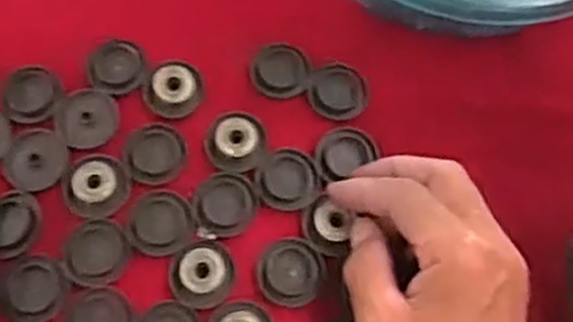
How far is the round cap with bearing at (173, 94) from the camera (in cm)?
44.1
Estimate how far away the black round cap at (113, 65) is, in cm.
44.5
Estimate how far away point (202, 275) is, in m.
0.397
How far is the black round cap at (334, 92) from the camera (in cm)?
44.8
